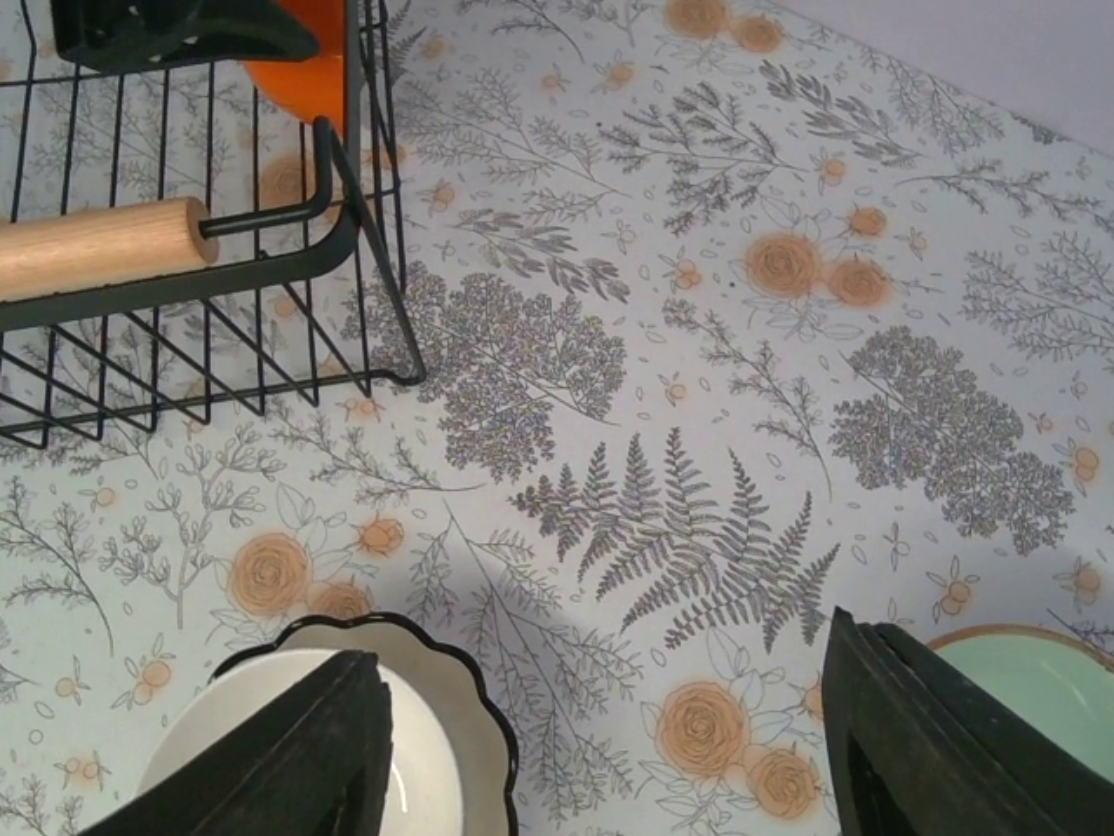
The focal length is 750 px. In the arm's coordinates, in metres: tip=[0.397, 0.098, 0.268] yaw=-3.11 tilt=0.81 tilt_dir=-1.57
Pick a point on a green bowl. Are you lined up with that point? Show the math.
Green bowl: pixel (1092, 706)
Going straight down, the gripper lands at: (596, 703)
Gap right in the image: about 0.183 m
Gap up in the image: about -0.003 m
Image right, in the arm's axes = (cos(yaw), sin(yaw)) = (cos(-3.11), sin(-3.11)) = (-1.000, -0.032)
Image up, in the arm's axes = (-sin(yaw), cos(yaw)) = (0.032, -1.000)
Move = gap right * image right + gap up * image up = 0.183 * (-1.000, -0.032) + (-0.003) * (0.032, -1.000) = (-0.183, -0.003) m
New position = tip + move = (0.397, 0.098) + (-0.183, -0.003) = (0.214, 0.095) m
Length of the move = sqrt((-0.183)^2 + (-0.003)^2) = 0.183 m
Lined up (within 0.02 m)? 0.183 >= 0.02, so no
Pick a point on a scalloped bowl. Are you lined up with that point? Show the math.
Scalloped bowl: pixel (483, 714)
Going straight down, the gripper lands at: (596, 703)
Gap right in the image: about -0.045 m
Gap up in the image: about -0.005 m
Image right, in the arm's axes = (cos(yaw), sin(yaw)) = (cos(-3.11), sin(-3.11)) = (-1.000, -0.032)
Image up, in the arm's axes = (-sin(yaw), cos(yaw)) = (0.032, -1.000)
Move = gap right * image right + gap up * image up = -0.045 * (-1.000, -0.032) + (-0.005) * (0.032, -1.000) = (0.045, 0.006) m
New position = tip + move = (0.397, 0.098) + (0.045, 0.006) = (0.442, 0.104) m
Length of the move = sqrt(0.045^2 + 0.006^2) = 0.045 m
Lined up (within 0.02 m)? 0.045 >= 0.02, so no
